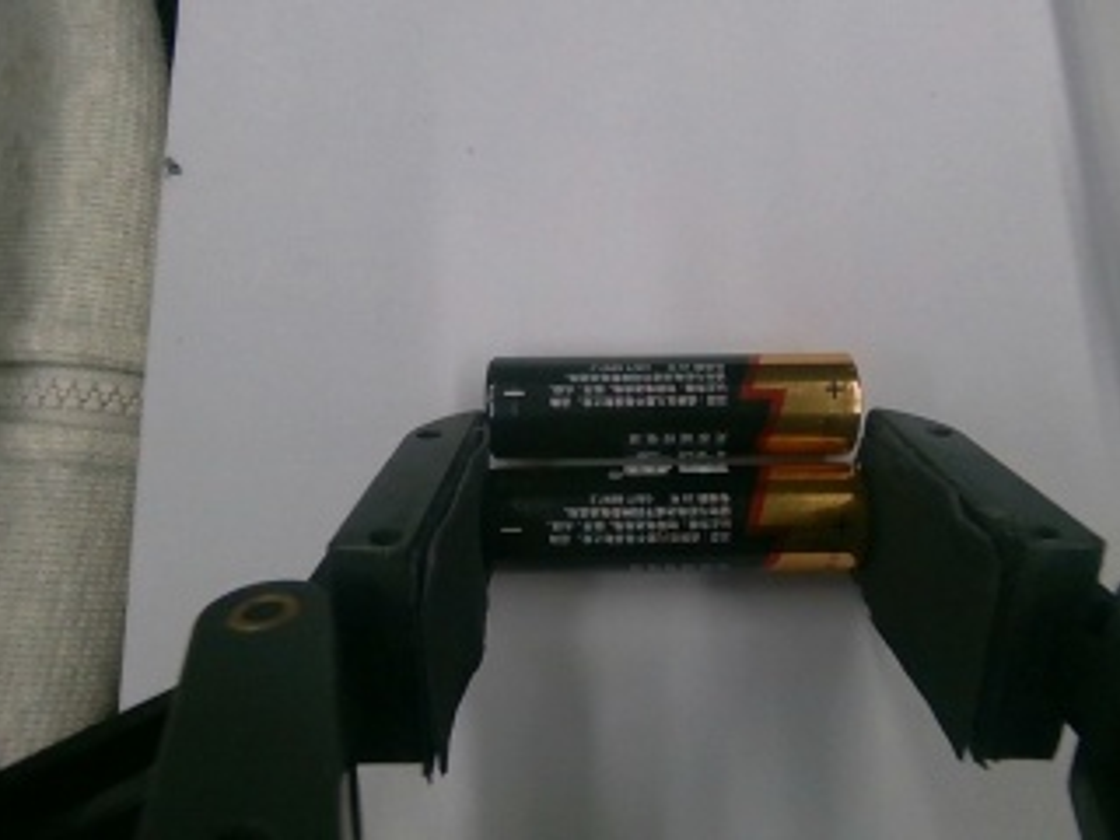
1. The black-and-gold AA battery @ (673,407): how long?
44 mm
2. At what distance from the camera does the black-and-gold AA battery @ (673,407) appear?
92 mm
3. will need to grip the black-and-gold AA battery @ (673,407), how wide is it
13 mm
